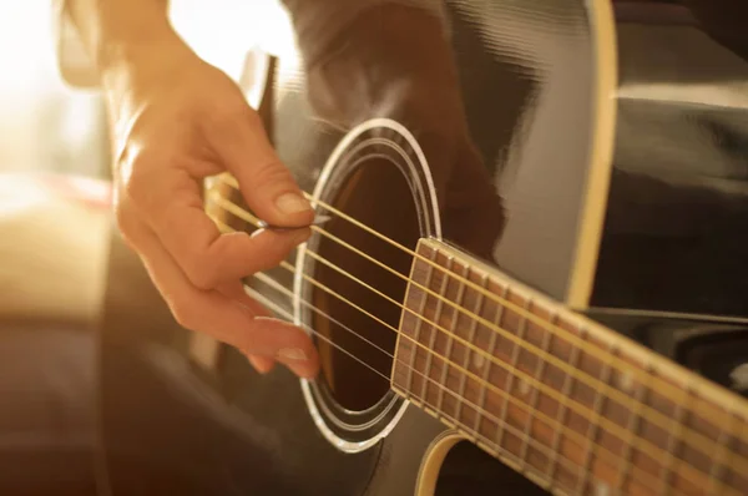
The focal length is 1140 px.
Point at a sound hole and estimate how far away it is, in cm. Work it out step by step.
Position in the image: (397, 223)
Opposite edges: (349, 408), (379, 158)
Size in the image = √((379 − 349)² + (408 − 158)²) = 252 px
Physical size ≈ 10.0 cm
Distance = focal length × physical size / size in the image = 1140 × 10.0 / 252 = 45.2 cm
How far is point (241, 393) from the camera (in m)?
0.52
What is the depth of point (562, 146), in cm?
38.0
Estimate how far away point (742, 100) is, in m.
0.37
